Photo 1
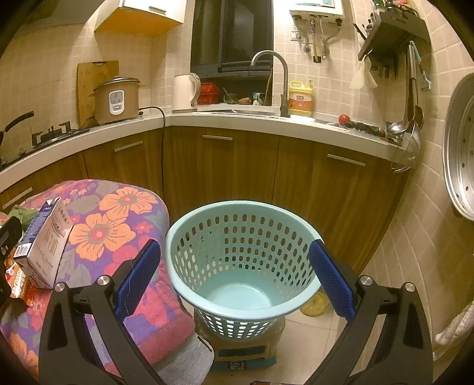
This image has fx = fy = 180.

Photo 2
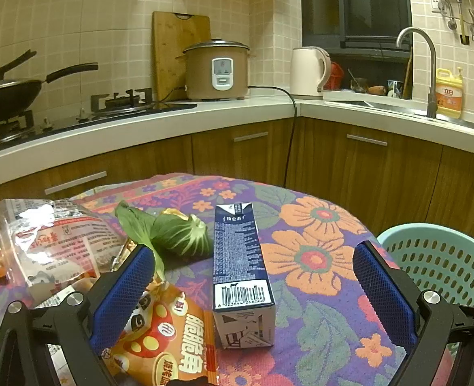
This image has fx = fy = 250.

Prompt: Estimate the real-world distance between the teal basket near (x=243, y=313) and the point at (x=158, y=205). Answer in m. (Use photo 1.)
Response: 0.222 meters.

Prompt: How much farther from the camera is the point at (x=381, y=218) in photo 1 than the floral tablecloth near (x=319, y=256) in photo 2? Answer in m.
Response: 0.280 meters.

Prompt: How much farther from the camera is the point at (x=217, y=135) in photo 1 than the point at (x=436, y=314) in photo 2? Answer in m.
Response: 0.661 meters.

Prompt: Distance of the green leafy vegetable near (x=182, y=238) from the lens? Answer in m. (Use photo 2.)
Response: 0.245 meters.

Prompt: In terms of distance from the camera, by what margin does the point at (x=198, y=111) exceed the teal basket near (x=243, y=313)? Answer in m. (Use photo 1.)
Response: 0.836 meters.

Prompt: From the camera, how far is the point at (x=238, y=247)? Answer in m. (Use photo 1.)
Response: 0.434 meters.

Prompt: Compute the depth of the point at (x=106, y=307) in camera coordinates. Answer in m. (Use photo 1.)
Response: 0.046 meters.

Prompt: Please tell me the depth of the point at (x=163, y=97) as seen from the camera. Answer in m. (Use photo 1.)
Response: 1.131 meters.

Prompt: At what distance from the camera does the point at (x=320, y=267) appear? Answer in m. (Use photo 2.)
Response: 0.236 meters.

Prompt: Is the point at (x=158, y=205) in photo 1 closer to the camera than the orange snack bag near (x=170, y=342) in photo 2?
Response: No.

